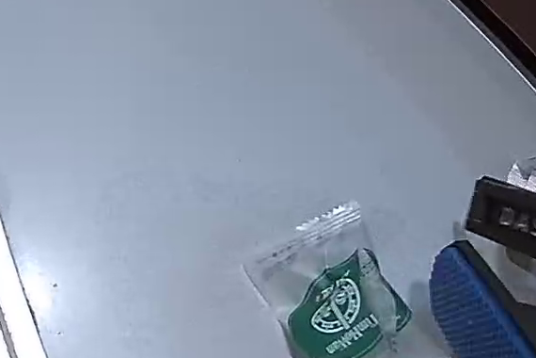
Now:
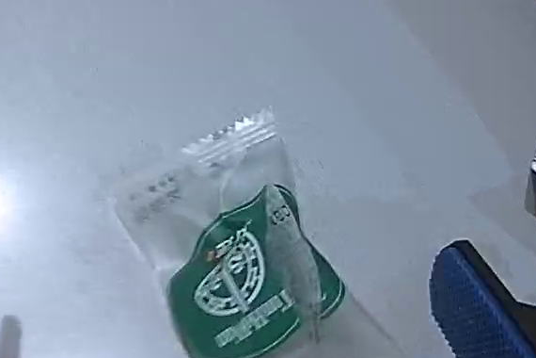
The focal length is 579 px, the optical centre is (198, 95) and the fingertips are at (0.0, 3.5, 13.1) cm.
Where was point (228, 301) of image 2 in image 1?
[335, 323]
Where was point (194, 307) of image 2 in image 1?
[311, 329]
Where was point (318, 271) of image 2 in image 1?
[394, 303]
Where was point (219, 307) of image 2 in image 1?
[329, 327]
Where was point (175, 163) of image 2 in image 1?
[291, 237]
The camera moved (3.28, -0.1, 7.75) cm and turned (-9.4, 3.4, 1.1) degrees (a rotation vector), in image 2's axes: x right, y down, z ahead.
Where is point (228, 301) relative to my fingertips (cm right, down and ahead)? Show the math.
Match in image 1: (335, 323)
Lens distortion: too large to triangulate
Depth ≈ 14.0 cm
Right of the camera ≈ 0.8 cm
Down from the camera ≈ 5.2 cm
Offset = (right, down, depth) − fingertips = (0.8, 5.2, 14.0) − (0.0, 3.5, 13.1) = (0.8, 1.7, 0.9) cm
Is that point where the fingertips would close? no
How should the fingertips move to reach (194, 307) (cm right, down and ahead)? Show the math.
Match in image 1: (311, 329)
Lens distortion: too large to triangulate
Depth ≈ 14.4 cm
Right of the camera ≈ -0.1 cm
Down from the camera ≈ 5.5 cm
Offset = (right, down, depth) − fingertips = (-0.1, 5.5, 14.4) − (0.0, 3.5, 13.1) = (-0.1, 2.0, 1.3) cm
Is that point where the fingertips would close? no
